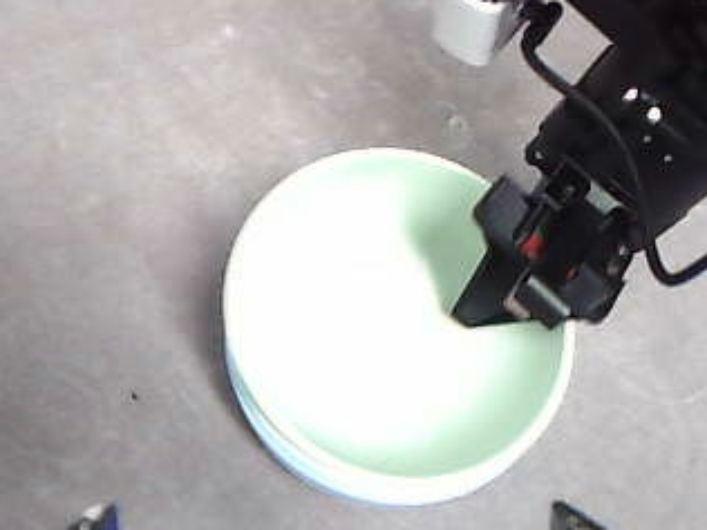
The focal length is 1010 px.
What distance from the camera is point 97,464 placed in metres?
0.423

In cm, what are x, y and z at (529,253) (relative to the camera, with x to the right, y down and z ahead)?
(6.7, -0.4, 39.1)

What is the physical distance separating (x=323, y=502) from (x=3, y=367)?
15.1 centimetres

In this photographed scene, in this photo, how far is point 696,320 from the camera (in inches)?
20.18

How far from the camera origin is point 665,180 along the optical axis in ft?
1.157

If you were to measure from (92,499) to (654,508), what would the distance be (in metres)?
0.248

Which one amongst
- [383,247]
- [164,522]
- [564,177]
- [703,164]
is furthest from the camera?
[383,247]

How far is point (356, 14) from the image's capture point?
1.907 feet

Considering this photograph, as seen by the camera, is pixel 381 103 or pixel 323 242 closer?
pixel 323 242

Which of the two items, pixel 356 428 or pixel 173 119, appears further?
pixel 173 119

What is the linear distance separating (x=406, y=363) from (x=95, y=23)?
0.257 meters

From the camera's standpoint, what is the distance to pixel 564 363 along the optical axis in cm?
39.9

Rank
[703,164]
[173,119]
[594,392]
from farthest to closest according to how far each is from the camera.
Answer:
1. [173,119]
2. [594,392]
3. [703,164]

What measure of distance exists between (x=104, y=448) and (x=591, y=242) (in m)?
0.218

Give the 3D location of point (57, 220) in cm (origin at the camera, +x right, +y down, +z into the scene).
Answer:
(-14.0, -2.1, 48.1)

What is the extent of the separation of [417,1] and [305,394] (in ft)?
0.892

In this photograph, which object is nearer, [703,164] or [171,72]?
[703,164]

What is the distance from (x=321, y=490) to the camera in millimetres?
432

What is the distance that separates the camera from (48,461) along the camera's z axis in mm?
420

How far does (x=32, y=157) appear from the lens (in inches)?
19.57

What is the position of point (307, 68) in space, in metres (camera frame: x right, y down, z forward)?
(-0.025, -0.106, 0.555)

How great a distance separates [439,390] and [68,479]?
160 mm

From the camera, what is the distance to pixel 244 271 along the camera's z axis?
15.84 inches
